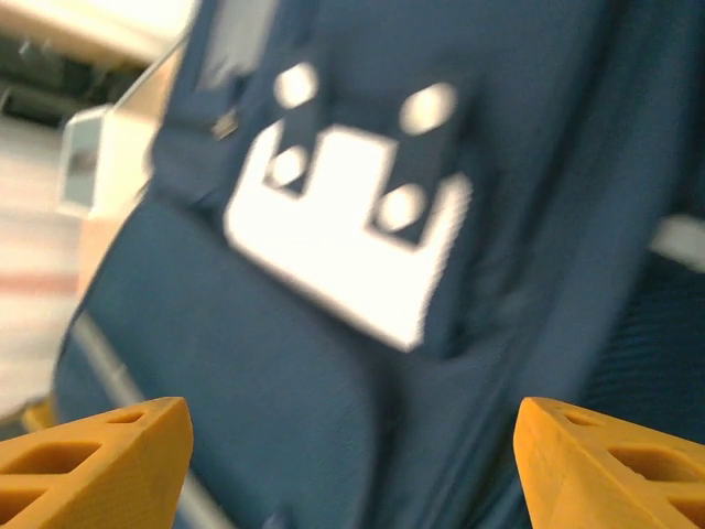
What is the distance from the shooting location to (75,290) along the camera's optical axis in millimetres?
739

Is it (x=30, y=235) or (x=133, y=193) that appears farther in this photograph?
(x=30, y=235)

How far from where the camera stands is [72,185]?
0.551 m

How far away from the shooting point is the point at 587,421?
0.261ft

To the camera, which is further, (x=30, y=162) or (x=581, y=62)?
(x=30, y=162)

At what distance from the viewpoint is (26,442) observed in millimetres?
71

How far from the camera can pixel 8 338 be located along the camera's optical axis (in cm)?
66.9

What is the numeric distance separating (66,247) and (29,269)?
0.065 meters

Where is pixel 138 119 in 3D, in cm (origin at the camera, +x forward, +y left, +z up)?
(49.8, 25.3, 16.8)

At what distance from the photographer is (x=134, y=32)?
1.787ft

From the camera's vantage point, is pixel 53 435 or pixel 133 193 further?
pixel 133 193

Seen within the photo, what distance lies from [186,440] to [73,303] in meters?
0.783

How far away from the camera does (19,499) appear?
0.059 meters

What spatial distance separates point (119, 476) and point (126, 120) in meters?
0.510

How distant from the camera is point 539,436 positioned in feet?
0.273

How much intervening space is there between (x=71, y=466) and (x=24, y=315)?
2.567 feet

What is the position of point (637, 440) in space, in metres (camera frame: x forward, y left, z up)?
(0.072, -0.048, -0.030)
